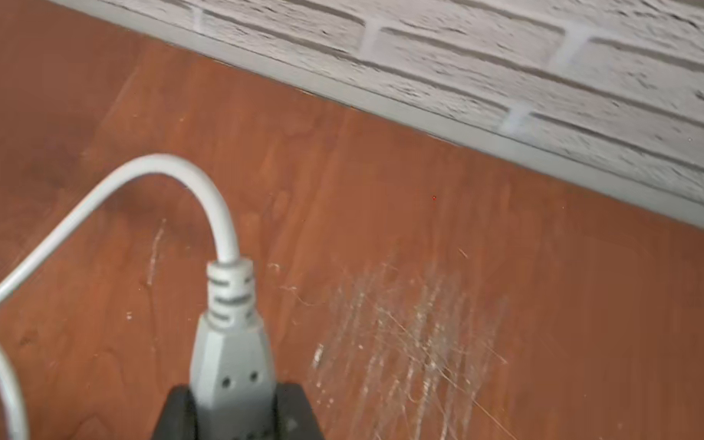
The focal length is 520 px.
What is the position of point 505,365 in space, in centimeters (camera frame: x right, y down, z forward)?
(10.2, 9.2, 42.3)

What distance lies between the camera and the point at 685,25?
382mm

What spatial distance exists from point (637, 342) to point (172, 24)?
18.62 inches

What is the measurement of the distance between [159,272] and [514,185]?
0.302m

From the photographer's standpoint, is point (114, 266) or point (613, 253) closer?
point (114, 266)

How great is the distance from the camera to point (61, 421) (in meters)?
0.352

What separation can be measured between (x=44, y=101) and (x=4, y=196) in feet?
0.305

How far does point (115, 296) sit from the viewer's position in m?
0.385

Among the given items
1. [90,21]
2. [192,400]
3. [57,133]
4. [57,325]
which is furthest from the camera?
[90,21]

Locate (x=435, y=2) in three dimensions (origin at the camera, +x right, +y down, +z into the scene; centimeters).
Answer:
(6.5, -16.1, 41.1)

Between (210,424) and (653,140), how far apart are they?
0.479m

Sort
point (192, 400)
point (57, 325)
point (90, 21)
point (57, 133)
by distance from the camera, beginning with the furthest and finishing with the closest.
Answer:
point (90, 21) → point (57, 133) → point (57, 325) → point (192, 400)

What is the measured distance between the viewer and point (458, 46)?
0.444 m

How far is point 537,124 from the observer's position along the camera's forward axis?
0.498 m

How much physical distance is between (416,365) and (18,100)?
0.402 m

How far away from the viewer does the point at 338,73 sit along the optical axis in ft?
1.654

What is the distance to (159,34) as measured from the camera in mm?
485

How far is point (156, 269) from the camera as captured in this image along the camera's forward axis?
399 millimetres

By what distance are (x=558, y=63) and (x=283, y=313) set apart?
280 mm

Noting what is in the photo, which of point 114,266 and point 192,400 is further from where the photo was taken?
point 114,266

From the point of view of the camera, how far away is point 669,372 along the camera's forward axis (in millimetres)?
444

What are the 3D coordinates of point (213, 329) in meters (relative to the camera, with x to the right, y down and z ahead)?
(-0.023, 0.016, 0.085)

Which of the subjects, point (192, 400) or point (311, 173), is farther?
point (311, 173)
